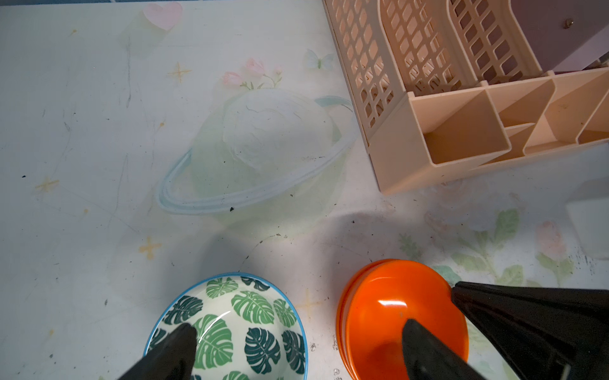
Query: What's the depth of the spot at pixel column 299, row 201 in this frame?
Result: ~26.2 cm
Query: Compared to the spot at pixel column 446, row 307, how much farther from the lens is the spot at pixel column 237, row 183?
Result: ~7.7 cm
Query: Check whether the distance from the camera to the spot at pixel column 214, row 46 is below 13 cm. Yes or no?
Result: no
